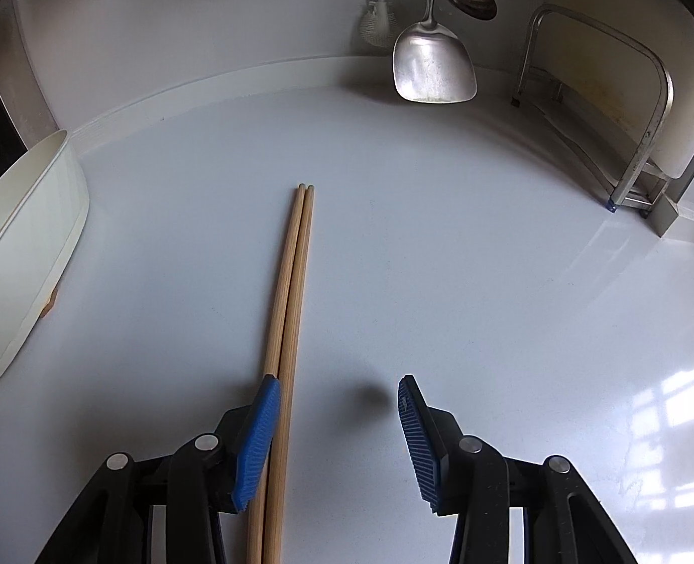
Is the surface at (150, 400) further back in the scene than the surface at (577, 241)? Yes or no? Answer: no
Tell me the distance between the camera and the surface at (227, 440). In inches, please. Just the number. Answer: 3.0
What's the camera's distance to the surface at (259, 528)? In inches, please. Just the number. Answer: 3.6
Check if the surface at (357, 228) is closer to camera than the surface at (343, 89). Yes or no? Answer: yes
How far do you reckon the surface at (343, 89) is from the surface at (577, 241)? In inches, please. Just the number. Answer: 11.8
